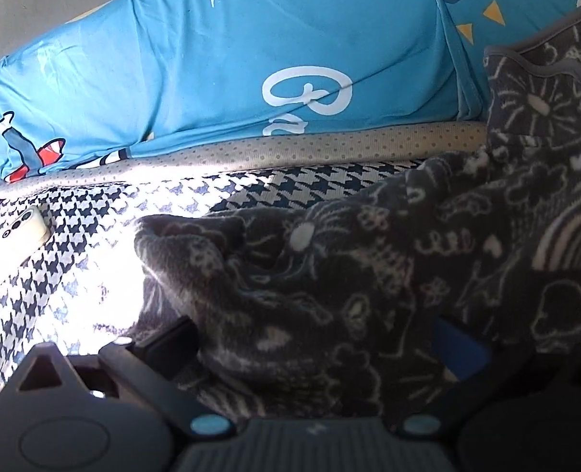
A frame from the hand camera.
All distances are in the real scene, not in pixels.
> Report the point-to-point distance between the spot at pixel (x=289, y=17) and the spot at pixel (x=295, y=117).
8.9 centimeters
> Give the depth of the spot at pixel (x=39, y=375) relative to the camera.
7.3 centimeters
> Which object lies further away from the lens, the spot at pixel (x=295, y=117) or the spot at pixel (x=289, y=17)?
The spot at pixel (x=295, y=117)
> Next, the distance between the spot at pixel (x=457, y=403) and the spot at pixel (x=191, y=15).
33.3 centimeters
